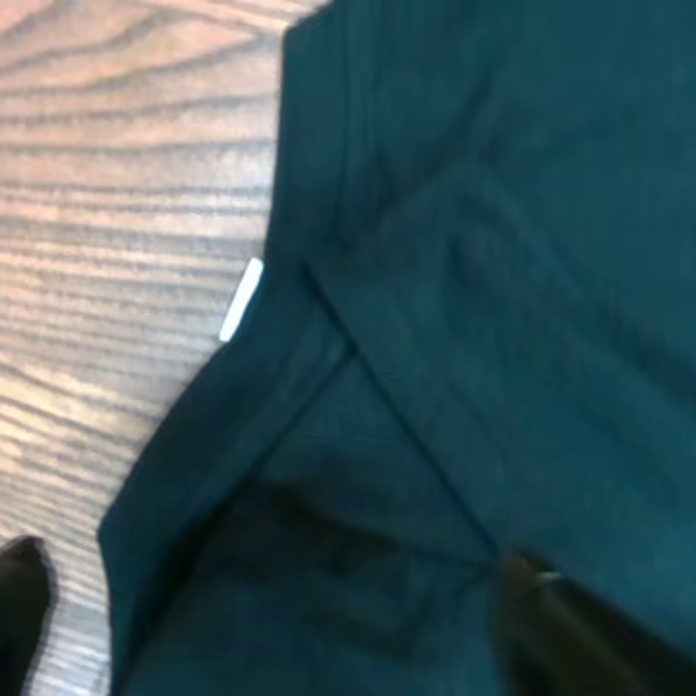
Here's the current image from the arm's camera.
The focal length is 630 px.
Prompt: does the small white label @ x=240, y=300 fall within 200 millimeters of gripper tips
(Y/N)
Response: Y

